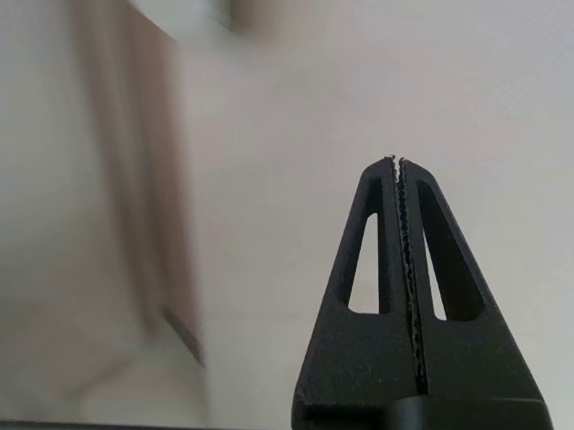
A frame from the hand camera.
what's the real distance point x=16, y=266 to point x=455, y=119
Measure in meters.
0.733 m

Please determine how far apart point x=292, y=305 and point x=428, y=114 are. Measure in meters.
0.250 m

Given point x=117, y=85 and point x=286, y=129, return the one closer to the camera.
point x=286, y=129

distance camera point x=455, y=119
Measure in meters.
0.216 m

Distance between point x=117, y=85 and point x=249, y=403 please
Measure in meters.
0.482 m

